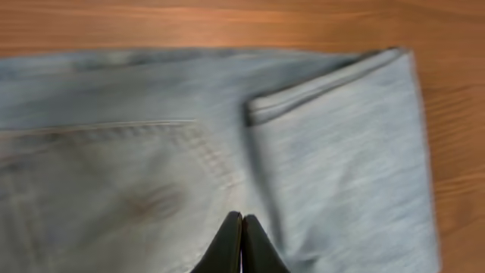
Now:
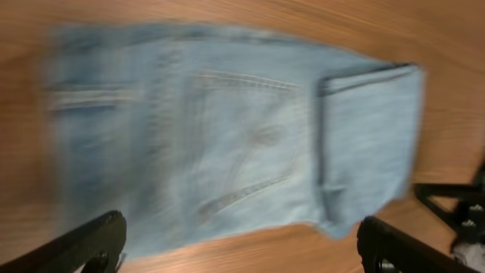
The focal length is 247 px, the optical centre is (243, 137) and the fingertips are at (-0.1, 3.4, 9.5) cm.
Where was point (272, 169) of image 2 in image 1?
[183, 247]
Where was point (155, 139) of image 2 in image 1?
out of view
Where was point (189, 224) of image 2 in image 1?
out of view
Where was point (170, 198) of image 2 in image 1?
out of view
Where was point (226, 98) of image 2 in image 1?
[65, 162]
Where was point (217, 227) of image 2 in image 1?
out of view
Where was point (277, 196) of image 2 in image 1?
out of view
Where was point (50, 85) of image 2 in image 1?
out of view
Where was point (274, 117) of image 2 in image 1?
[166, 173]
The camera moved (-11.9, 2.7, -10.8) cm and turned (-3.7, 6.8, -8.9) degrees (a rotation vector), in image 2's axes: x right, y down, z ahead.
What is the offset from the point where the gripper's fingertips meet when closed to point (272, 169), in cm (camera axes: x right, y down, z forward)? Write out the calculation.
Same point in image 1: (183, 247)
Lens distortion: small
With the camera's turn undone = (183, 247) rotated by (3.7, -6.8, 8.9) degrees = (137, 220)
Parallax in x = 137 - 272 = -135 px
Pixels from centre = 137 - 243 = -106 px
Depth = (focal length * move right - pixels from centre * move ahead) / parallax = (247 * (-11.9) - (-106) * (-10.8)) / (-135) = (-2939.3 - 1144.8) / (-135) = -4084.1 / (-135) = 30.3 cm
Right of the camera = (x - centre x) * depth / focal length = (272 - 243) * 30.3 / 247 = 3.6 cm
Down from the camera = (y - centre y) * depth / focal length = (169 - 137) * 30.3 / 247 = 3.9 cm
From the fingertips = (right, down, depth) - fingertips = (3.6, 3.9, 30.3) - (-0.1, 3.4, 9.5) = (3.7, 0.5, 20.8) cm
Between the fingers? no
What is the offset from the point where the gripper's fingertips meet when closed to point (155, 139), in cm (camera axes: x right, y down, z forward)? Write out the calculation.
Same point in image 1: out of view, so can't triangulate
Depth by eye ≈ 23.3 cm
Right of the camera = (x - centre x) * depth / focal length = (155 - 243) * 23.3 / 247 = -8.3 cm
Down from the camera = (y - centre y) * depth / focal length = (139 - 137) * 23.3 / 247 = 0.2 cm
From the fingertips = (right, down, depth) - fingertips = (-8.3, 0.2, 23.3) - (-0.1, 3.4, 9.5) = (-8.2, -3.2, 13.8) cm
Between the fingers? no
